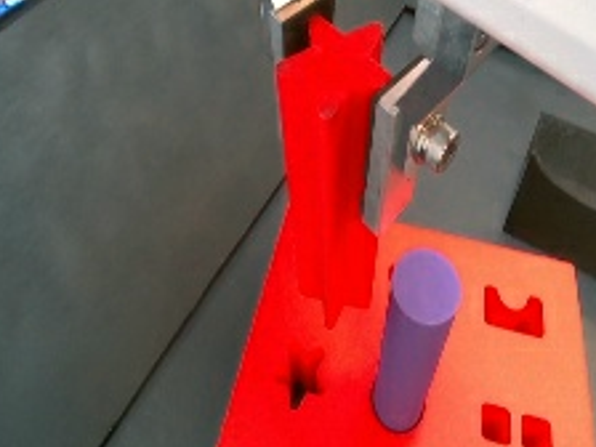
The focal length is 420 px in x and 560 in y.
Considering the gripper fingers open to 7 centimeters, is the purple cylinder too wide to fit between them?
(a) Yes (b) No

b

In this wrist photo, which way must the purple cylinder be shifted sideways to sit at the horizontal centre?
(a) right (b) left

b

